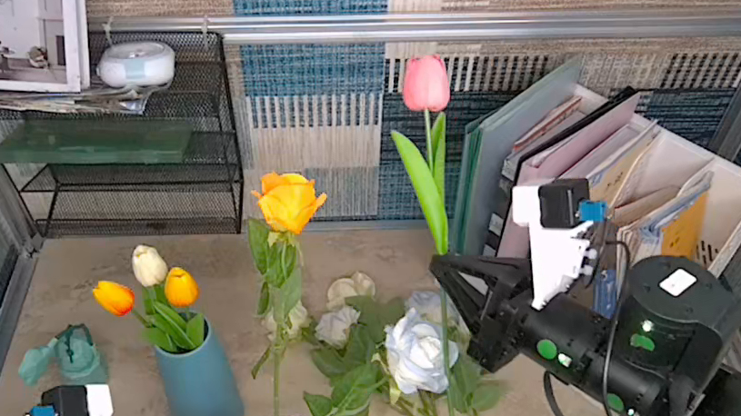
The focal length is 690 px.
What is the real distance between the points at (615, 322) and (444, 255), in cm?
17.1
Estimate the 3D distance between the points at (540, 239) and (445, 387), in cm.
17.8
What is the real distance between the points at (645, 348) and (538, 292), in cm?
9.1
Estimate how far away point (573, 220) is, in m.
0.480
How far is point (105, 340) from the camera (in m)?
1.077
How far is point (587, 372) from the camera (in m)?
0.495
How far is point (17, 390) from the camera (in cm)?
103.1
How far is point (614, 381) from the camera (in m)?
0.487
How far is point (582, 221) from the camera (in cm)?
49.0
